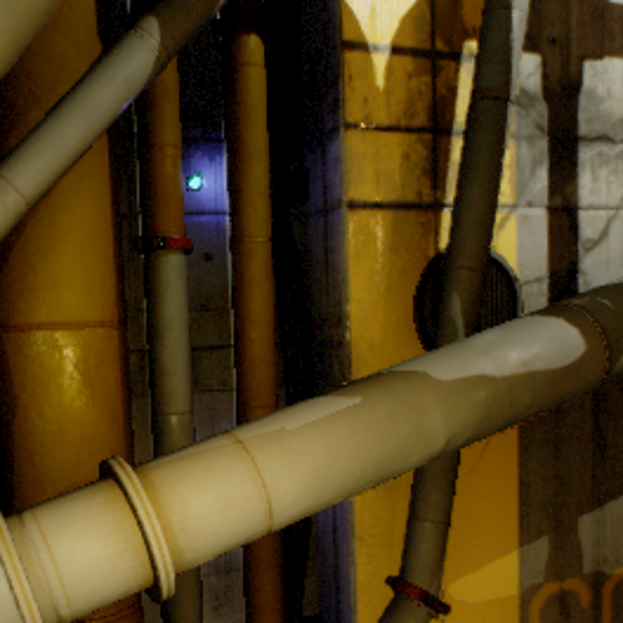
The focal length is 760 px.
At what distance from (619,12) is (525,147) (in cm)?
127

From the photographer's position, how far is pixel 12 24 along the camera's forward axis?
116 inches

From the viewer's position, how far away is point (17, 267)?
11.9 feet

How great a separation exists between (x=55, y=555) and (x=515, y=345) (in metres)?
2.40

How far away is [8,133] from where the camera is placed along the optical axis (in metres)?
3.65

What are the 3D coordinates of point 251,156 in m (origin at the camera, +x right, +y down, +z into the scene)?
(-0.38, -0.88, 4.54)

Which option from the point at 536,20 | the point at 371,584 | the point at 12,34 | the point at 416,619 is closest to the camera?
the point at 12,34

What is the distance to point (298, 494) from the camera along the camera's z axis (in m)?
3.19

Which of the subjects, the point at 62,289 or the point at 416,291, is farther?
the point at 416,291

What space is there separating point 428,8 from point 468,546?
347cm

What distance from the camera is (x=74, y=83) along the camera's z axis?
3.76m

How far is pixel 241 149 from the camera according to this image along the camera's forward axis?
4.54 meters

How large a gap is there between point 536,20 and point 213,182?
2.45 m

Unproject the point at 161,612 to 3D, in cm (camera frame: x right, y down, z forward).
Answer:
(-91, 181, 427)

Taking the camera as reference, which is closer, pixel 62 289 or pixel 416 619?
pixel 62 289

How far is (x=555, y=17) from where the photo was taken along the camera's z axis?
18.6 ft

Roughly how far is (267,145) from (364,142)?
616 mm

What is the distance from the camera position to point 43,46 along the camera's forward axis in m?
3.69

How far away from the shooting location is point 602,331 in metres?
4.08

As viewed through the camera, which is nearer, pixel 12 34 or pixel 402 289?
pixel 12 34

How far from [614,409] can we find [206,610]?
330 centimetres

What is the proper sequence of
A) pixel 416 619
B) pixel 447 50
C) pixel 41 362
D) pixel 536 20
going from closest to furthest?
pixel 41 362 < pixel 416 619 < pixel 447 50 < pixel 536 20

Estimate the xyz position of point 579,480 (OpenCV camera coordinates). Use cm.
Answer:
(188, 125, 567)
